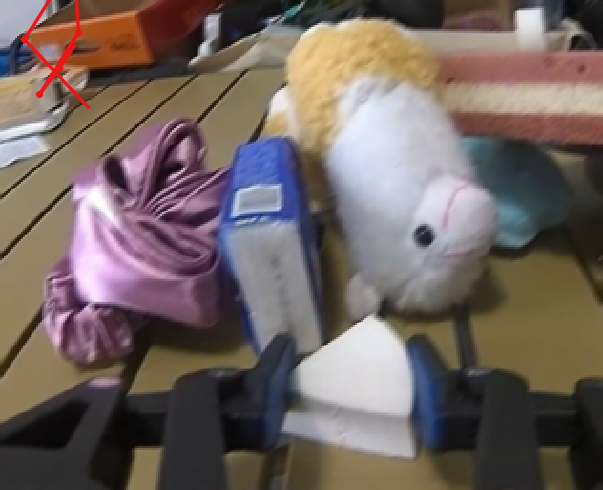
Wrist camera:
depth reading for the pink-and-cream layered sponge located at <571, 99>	167 mm
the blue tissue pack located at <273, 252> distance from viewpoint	168 mm
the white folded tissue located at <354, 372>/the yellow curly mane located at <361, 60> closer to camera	the white folded tissue
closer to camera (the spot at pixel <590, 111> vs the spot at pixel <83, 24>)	the spot at pixel <590, 111>
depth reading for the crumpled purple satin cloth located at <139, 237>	177 mm
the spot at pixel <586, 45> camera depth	562 mm
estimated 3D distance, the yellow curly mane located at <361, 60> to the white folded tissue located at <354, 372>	113 mm
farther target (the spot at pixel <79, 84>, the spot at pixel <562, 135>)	the spot at pixel <79, 84>
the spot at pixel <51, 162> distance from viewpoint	413 mm
